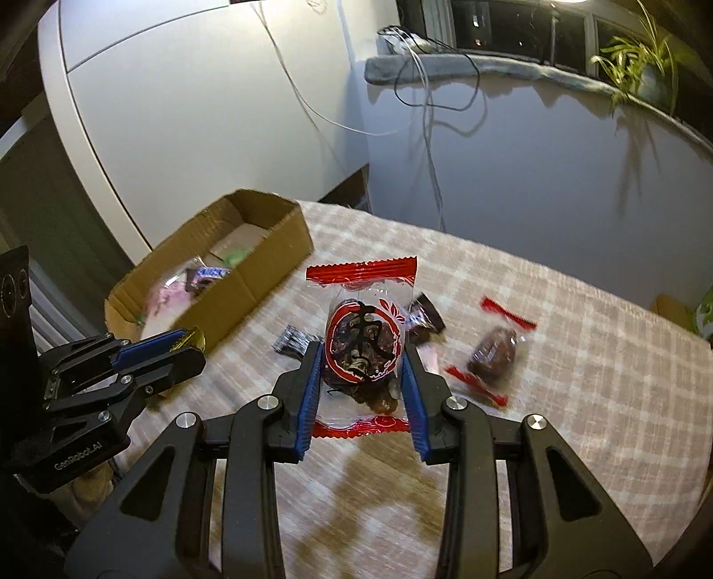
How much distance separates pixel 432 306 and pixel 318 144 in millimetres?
532

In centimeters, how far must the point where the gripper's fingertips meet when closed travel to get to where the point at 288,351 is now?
12.6

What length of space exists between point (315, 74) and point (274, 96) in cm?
13.0

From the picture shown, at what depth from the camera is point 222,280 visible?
230 millimetres

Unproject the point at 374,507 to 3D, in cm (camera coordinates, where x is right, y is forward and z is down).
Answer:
(1.2, 13.9, 15.3)

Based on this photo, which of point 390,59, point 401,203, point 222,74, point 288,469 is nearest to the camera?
point 288,469

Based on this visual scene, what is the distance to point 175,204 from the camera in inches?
14.83

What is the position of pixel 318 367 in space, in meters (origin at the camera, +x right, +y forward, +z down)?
(-0.015, 0.103, 0.033)

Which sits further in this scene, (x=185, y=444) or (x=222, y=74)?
(x=222, y=74)

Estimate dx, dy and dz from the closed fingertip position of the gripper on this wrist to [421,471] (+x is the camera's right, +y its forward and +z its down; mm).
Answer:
(43, 24, 95)

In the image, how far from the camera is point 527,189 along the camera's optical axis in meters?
0.534

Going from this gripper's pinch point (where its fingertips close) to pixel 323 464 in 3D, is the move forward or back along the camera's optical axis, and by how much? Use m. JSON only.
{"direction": "forward", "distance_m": 0.038}

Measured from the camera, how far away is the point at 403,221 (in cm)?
86.8

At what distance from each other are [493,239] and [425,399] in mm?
723

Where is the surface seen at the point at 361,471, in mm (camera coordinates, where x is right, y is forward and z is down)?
(2, 160, 134)

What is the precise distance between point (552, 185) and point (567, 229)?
12.1 cm

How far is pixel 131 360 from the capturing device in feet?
0.396

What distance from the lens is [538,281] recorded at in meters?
0.240

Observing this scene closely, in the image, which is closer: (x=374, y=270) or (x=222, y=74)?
(x=374, y=270)

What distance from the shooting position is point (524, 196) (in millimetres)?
552

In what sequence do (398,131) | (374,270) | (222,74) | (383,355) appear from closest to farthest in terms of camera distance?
(383,355), (374,270), (222,74), (398,131)

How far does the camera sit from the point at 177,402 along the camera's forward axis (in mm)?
210

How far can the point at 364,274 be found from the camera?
12.7cm

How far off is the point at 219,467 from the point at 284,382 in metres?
0.163

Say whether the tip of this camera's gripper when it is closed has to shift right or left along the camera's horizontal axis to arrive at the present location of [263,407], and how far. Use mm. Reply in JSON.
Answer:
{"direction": "left", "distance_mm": 30}

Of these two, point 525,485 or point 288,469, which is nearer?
point 525,485
